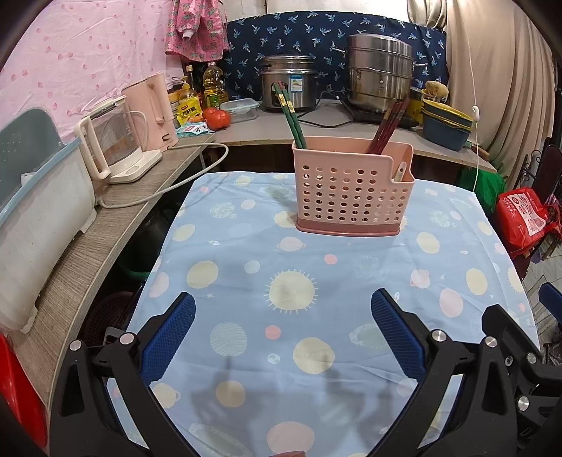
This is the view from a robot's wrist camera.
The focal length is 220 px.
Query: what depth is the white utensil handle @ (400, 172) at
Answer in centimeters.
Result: 31.1
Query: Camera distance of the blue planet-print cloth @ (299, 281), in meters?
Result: 0.295
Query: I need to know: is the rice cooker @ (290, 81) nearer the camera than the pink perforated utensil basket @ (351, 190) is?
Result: No
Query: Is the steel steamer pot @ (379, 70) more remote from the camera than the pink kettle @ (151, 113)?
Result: Yes
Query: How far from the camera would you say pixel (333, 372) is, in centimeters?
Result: 19.9
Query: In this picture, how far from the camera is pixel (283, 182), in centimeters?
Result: 47.8
